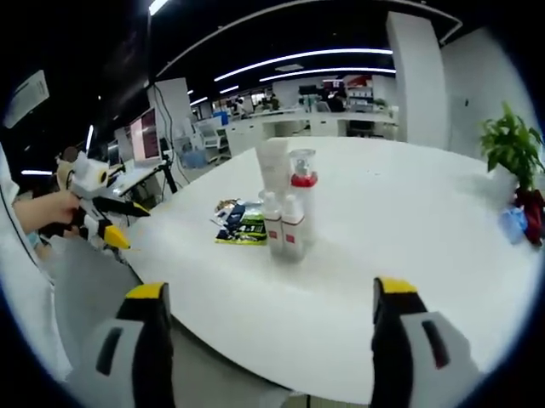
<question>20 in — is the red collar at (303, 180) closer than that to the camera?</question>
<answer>Yes.</answer>
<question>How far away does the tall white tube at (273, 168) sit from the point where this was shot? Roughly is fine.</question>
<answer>About 11 in.</answer>
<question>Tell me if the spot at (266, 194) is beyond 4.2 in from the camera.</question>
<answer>Yes.</answer>
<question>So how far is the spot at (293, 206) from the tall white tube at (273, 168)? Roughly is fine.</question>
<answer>About 3 in.</answer>
